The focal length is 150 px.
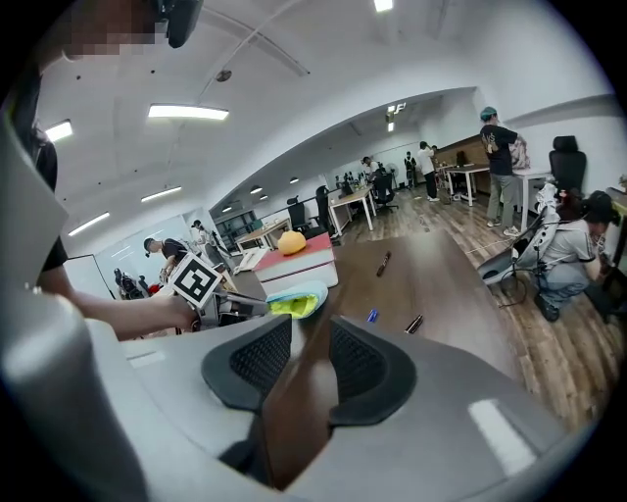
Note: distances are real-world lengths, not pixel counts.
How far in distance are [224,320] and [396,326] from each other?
1.161 feet

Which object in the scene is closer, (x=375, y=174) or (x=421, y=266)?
(x=421, y=266)

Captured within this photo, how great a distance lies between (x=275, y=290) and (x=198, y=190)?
601.2 cm

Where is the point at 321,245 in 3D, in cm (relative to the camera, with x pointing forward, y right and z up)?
(45.5, 2.5, -0.3)

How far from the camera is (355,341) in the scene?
0.076 meters

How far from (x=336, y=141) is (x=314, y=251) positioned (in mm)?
5808

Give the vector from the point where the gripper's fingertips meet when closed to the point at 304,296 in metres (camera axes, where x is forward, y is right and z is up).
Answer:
(0.201, -0.014, -0.059)

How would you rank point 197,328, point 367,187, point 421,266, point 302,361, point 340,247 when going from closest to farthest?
point 197,328, point 302,361, point 421,266, point 340,247, point 367,187

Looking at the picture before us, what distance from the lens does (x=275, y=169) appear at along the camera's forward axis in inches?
192.25

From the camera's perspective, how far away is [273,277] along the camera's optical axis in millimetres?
471

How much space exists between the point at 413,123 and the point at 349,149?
2.683 meters

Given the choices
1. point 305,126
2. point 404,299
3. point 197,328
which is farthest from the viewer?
point 305,126

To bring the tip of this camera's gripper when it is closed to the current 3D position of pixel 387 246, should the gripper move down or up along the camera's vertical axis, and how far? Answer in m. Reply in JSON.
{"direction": "up", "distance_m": 0.045}

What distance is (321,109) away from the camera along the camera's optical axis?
83.67 inches

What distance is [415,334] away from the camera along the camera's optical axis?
22.1cm

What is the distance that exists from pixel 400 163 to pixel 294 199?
4.531 metres

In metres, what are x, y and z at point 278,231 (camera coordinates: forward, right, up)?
(3.346, -0.808, 0.299)

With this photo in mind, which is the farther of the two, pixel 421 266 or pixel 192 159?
pixel 192 159

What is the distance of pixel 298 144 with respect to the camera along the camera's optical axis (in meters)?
2.634

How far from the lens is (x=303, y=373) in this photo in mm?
232

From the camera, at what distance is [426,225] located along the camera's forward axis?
216.9cm

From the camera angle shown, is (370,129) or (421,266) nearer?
(421,266)

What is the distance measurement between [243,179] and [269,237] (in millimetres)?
1829

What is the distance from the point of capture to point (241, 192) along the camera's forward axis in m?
5.155

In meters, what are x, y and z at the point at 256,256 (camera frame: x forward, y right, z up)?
(0.996, -0.404, -0.082)

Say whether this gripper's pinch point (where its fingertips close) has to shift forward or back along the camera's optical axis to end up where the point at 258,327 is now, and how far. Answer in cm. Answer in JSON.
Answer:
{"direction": "back", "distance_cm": 2.9}

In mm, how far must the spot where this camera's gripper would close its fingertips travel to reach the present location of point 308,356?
241
